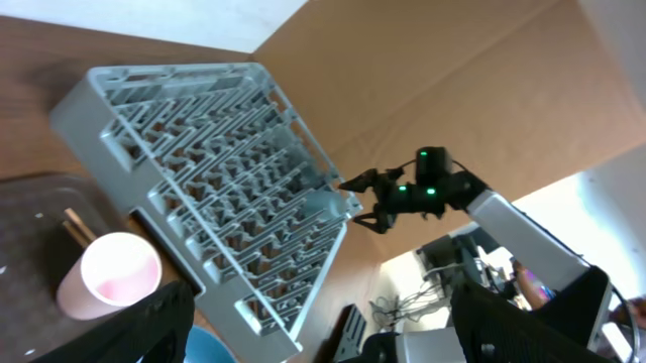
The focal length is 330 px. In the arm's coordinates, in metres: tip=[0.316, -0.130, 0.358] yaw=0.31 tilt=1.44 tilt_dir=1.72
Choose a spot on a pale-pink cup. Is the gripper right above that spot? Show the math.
Pale-pink cup: at (113, 277)
Where the gripper would land: below the picture
Gap right in the picture ≈ 0.018 m
Gap up in the picture ≈ 0.160 m
Picture right, in the arm's axes = (cos(yaw), sin(yaw)) = (cos(0.31), sin(0.31)) = (0.952, 0.305)
Picture up, in the arm's axes = (-sin(yaw), cos(yaw)) = (-0.305, 0.952)
Move = gap right × picture right + gap up × picture up = 0.018 × (0.952, 0.305) + 0.160 × (-0.305, 0.952) = (-0.032, 0.158) m
Target = tip + move = (0.316, -0.130) + (-0.032, 0.158) = (0.284, 0.028) m
Distance to move = √((-0.032)² + 0.158²) = 0.161 m
Lined up (within 0.02 m)? 0.161 ≥ 0.02, so no
